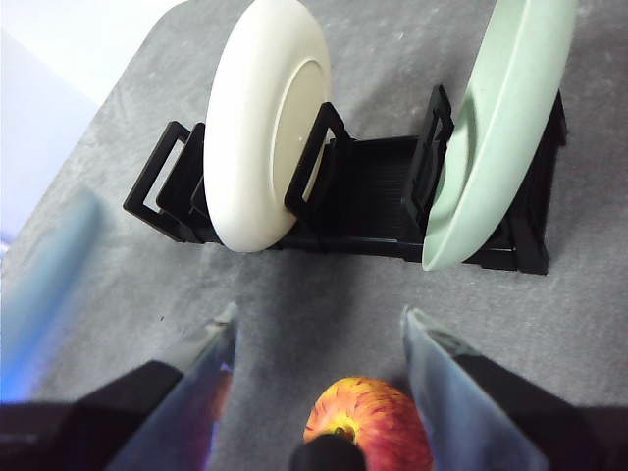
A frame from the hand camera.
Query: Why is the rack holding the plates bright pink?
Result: It's black, not pink.
Query: Can you tell if the apple near (367,426) is closer to the camera than the spot at pixel (154,233)? Return a boolean.
Result: true
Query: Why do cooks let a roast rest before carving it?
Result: Resting helps the meat hold on to its juices when it is cut.
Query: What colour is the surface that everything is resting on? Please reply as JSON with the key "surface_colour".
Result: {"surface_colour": "grey"}
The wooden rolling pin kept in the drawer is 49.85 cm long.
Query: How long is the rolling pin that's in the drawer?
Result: 49.85 cm
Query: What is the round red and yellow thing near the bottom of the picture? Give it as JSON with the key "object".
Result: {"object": "apple"}
Query: Hey, which is nearer the camera, the spot at pixel (545,323) or the spot at pixel (421,86)? Answer in a sentence.
Result: Weighing the spot at pixel (545,323) against the spot at pixel (421,86) for camera distance, the nearer is the spot at pixel (545,323).
